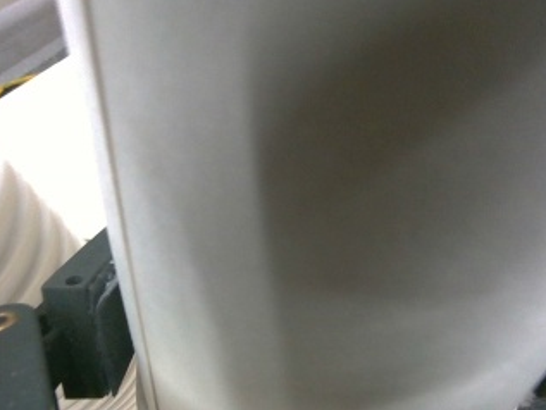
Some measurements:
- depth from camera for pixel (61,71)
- About 47.3cm from the camera.
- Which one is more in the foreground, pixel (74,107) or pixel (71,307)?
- Pixel (71,307) is closer to the camera.
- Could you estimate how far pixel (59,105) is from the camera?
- Looks like 43.7cm.
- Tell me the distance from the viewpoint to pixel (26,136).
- The camera is 40.7cm from pixel (26,136).
